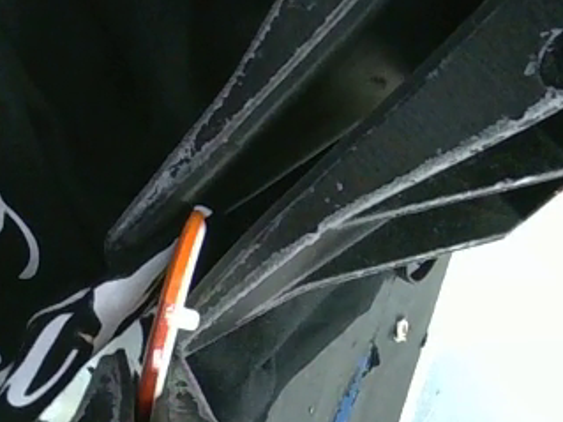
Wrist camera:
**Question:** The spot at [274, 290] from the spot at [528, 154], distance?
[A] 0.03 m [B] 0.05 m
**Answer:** [B]

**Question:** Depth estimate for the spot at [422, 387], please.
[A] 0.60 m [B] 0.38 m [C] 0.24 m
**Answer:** [B]

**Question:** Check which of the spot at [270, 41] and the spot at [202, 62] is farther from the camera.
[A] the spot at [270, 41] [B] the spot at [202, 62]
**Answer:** [B]

